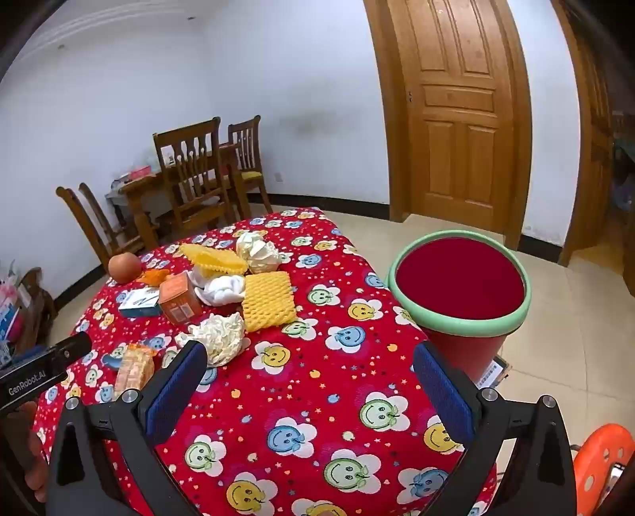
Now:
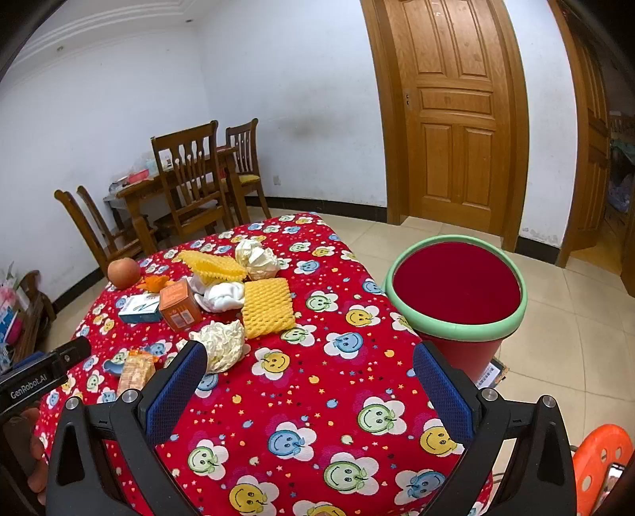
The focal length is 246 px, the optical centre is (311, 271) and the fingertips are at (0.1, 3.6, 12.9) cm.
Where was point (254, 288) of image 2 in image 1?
[255, 281]
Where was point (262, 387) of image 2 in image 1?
[262, 382]
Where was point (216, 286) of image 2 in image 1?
[217, 279]
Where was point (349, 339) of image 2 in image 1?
[351, 333]
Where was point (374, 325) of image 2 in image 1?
[376, 319]
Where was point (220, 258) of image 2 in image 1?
[221, 252]
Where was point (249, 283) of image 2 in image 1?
[249, 277]
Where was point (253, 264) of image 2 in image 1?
[254, 258]
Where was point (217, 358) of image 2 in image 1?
[216, 352]
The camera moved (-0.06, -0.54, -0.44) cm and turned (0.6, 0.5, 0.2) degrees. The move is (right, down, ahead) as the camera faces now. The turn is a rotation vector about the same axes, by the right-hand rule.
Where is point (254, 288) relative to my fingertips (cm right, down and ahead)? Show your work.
In image 1: (255, 281)
Lens distortion: small
Corrected for the turn = (255, 281) rotated by (-0.6, -0.5, -0.2) degrees = (253, 284)
Disparity in y = 284 - 288 = -4 px, too small to triangulate
Estimated depth: about 29.3 cm
Right of the camera: about -7.0 cm
Down from the camera: about 2.1 cm
Offset = (right, down, depth) - fingertips = (-7.0, 2.1, 29.3) - (0.1, 3.6, 12.9) = (-7.1, -1.5, 16.4) cm
If I closed now, would that point be between the fingertips? no
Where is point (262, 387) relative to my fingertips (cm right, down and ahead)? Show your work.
In image 1: (262, 382)
Lens distortion: small
Corrected for the turn = (262, 382) rotated by (-0.6, -0.5, -0.2) degrees = (260, 385)
Disparity in x = 260 - 262 = -2 px, too small to triangulate
Estimated depth: about 20.5 cm
Right of the camera: about -4.5 cm
Down from the camera: about 10.7 cm
Offset = (right, down, depth) - fingertips = (-4.5, 10.7, 20.5) - (0.1, 3.6, 12.9) = (-4.6, 7.1, 7.6) cm
If I closed now, would that point be between the fingertips? no
